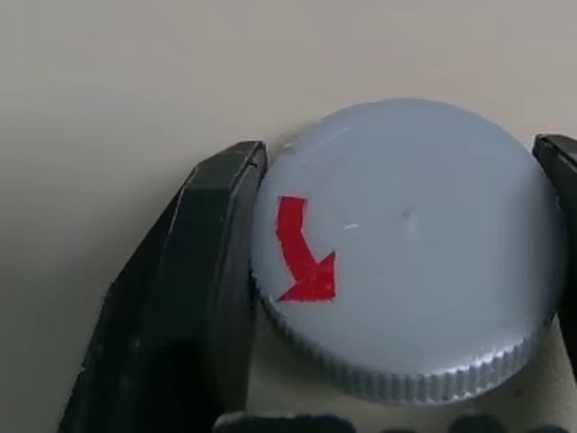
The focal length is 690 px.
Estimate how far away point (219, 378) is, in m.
0.08
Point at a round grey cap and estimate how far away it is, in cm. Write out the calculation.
Position in the image: (409, 246)
Endpoints: (252, 252), (563, 252)
Apparent size = 563 − 252 = 311 px
Real size ≈ 4.6 cm
Distance = focal length × real size / apparent size = 690 × 4.6 / 311 = 10.2 cm
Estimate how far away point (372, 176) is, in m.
0.11
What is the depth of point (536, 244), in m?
0.10
